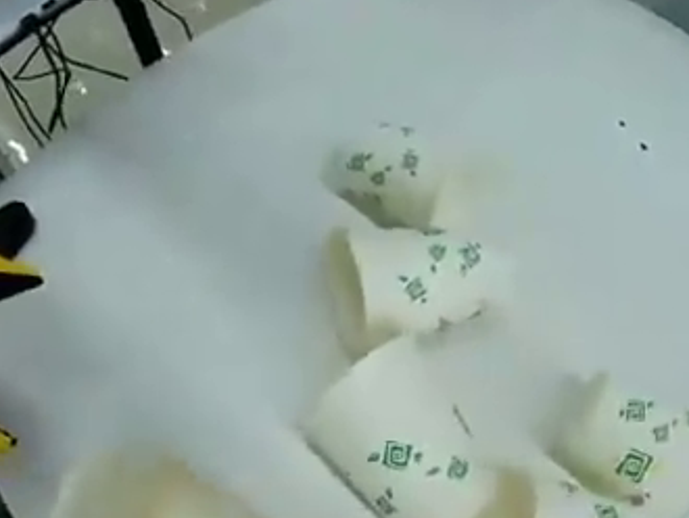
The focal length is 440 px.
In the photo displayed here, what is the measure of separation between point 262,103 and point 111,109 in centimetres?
18.2

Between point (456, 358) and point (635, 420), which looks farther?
point (456, 358)

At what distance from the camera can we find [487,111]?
0.382 m

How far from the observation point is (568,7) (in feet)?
1.870

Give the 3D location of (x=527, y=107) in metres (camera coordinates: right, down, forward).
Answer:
(0.180, -0.154, 0.390)

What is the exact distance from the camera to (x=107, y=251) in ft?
1.004

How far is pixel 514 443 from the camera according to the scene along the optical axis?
21.8cm

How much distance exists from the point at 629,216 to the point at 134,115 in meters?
0.477

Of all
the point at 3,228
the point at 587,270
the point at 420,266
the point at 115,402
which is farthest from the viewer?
the point at 3,228

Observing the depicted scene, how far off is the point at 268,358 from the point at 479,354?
126 mm

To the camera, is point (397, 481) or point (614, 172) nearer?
point (397, 481)

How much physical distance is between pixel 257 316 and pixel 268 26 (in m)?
0.416

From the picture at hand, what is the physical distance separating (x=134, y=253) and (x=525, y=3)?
65.0 cm

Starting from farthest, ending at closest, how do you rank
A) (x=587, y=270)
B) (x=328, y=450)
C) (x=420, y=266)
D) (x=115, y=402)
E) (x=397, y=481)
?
(x=587, y=270), (x=115, y=402), (x=420, y=266), (x=328, y=450), (x=397, y=481)

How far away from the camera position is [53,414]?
0.758 ft

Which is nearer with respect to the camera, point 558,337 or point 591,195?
point 558,337

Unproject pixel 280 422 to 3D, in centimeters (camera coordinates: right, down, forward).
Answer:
(-3.5, 9.1, 22.9)

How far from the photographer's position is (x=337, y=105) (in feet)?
1.276

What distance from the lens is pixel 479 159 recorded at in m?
0.343

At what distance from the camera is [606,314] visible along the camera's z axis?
263 mm

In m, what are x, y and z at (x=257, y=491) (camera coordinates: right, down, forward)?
(-0.045, 0.124, 0.207)

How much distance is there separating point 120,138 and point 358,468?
1.253 feet

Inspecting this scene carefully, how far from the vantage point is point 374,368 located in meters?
0.175
